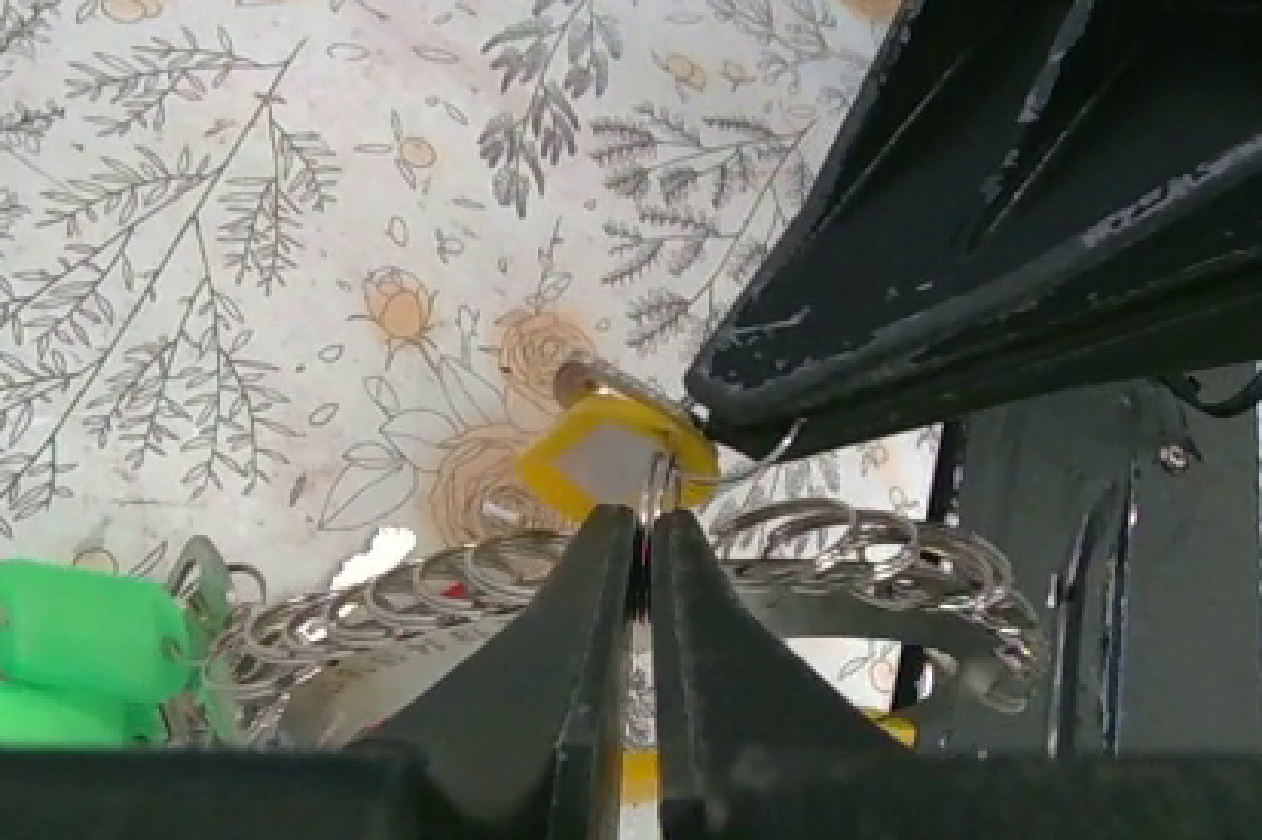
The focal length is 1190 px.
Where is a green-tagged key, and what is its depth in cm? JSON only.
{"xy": [50, 624], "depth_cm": 21.0}
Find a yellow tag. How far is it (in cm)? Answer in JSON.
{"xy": [591, 462], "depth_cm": 16.1}
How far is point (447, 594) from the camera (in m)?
0.176
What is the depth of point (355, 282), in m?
0.279
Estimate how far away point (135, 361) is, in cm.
24.7
